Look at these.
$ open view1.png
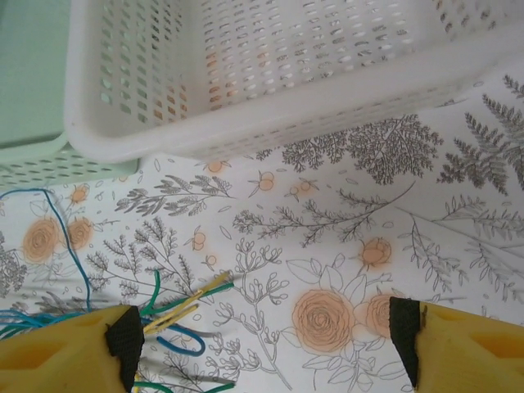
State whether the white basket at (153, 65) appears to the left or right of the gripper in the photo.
left
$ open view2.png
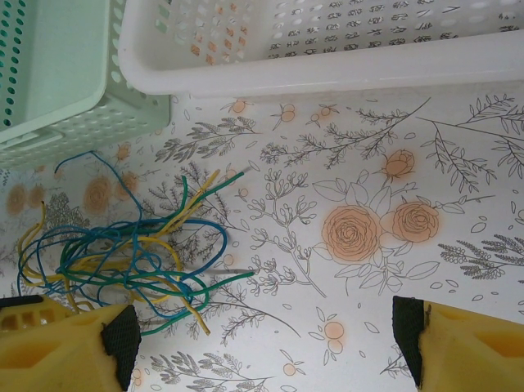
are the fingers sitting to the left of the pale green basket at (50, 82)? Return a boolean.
False
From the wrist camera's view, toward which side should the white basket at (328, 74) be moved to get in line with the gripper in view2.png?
left
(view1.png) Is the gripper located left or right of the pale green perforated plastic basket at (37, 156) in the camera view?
right
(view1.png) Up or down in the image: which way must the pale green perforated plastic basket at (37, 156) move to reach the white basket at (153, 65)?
up
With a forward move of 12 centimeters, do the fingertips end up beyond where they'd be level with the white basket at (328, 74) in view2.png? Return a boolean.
True
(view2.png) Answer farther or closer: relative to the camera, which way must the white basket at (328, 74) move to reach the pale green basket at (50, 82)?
farther
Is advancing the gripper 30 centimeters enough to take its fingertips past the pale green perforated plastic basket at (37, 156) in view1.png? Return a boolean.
True
